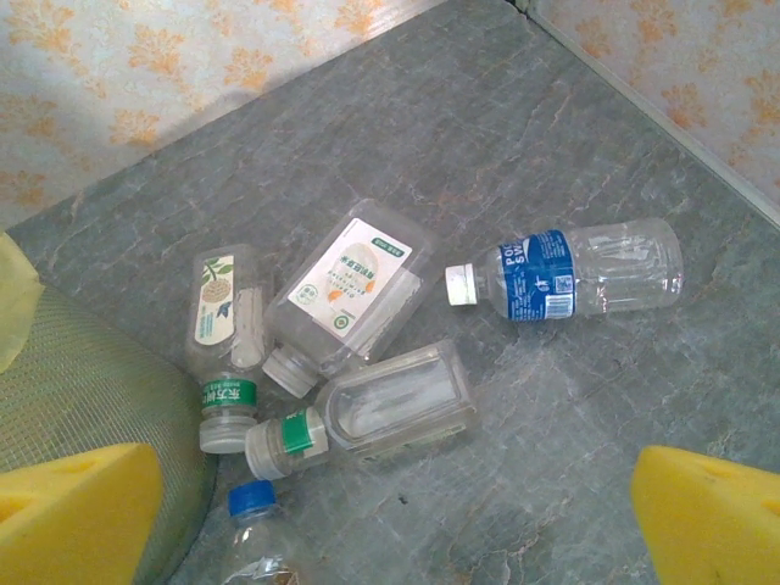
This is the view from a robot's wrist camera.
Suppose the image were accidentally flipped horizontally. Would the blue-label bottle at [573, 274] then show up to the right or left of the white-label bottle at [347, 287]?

Left

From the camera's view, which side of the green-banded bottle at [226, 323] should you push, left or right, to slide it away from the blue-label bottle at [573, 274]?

Right

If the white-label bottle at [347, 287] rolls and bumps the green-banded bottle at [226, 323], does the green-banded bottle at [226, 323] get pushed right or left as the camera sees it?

Left

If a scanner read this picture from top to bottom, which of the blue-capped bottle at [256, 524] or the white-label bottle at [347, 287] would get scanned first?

The white-label bottle

